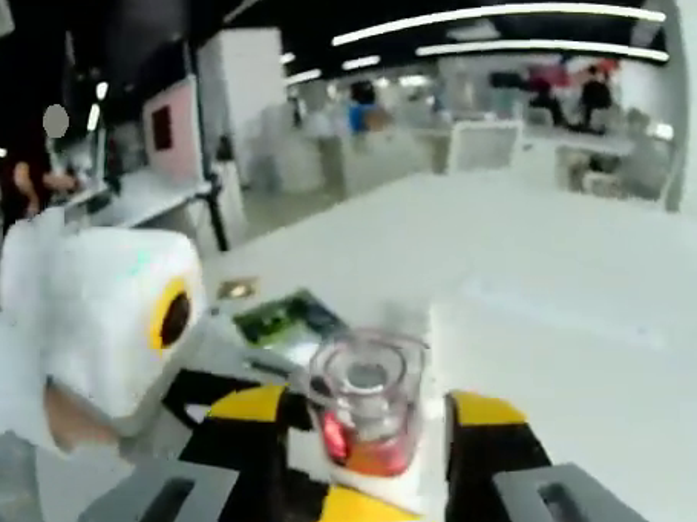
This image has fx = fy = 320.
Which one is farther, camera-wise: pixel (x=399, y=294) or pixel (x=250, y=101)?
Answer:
Pixel (x=250, y=101)
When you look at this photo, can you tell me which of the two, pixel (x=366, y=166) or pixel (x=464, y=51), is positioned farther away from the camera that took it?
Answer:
Pixel (x=464, y=51)
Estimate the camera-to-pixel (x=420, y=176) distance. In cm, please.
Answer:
105 cm
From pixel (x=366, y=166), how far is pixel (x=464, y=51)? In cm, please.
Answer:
263 cm
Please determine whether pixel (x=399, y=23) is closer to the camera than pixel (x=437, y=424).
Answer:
No
